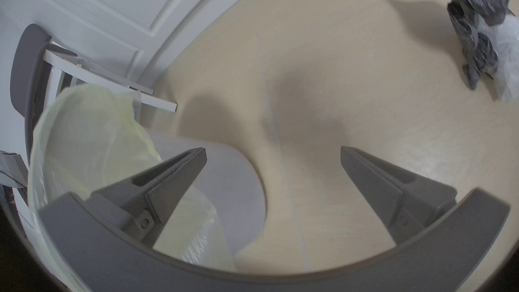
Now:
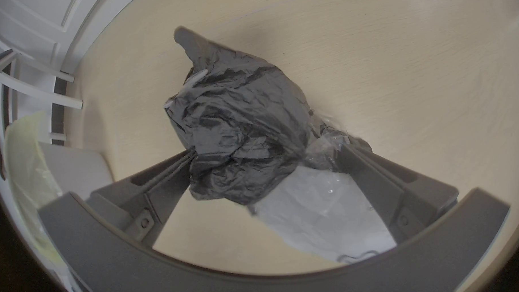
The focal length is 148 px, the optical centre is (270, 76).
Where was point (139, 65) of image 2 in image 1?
[310, 30]
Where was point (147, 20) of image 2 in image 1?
[293, 1]
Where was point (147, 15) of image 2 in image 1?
out of view
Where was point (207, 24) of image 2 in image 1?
out of view
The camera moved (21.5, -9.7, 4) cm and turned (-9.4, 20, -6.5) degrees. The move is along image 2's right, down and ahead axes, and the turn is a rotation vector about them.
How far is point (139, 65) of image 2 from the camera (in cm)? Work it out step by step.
Same point in image 1: (310, 30)
Lens distortion: too large to triangulate
Depth by eye: about 19.7 cm
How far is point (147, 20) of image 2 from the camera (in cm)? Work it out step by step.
Same point in image 1: (293, 1)
Lens distortion: too large to triangulate
Depth by eye: about 22.7 cm
